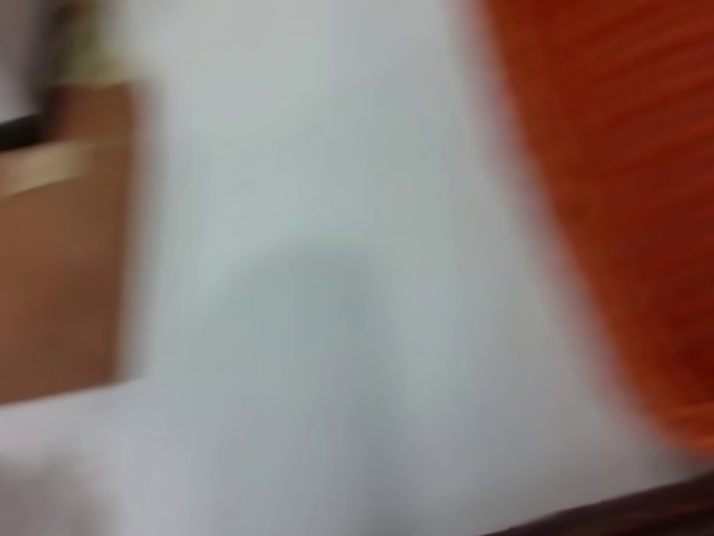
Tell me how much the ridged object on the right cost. Can't tell from the photo
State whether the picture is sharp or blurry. Blurry
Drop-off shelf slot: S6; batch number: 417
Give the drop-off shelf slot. The drop-off shelf slot is S6.
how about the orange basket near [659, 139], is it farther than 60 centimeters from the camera No.
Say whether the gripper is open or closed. I can't tell whether the gripper is open or closed, because its jaws aren't clearly visible.
